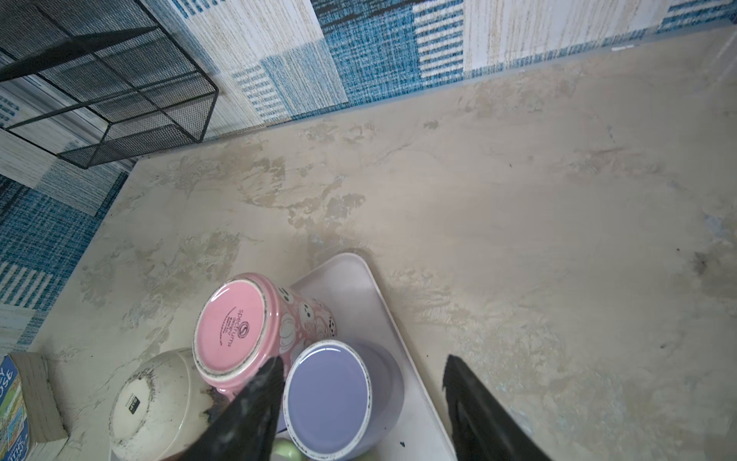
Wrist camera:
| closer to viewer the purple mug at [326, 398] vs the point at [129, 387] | The purple mug at [326, 398] |
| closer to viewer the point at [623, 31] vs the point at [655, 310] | The point at [655, 310] |
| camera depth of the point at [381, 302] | 29.9cm |
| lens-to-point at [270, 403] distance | 8.2cm |
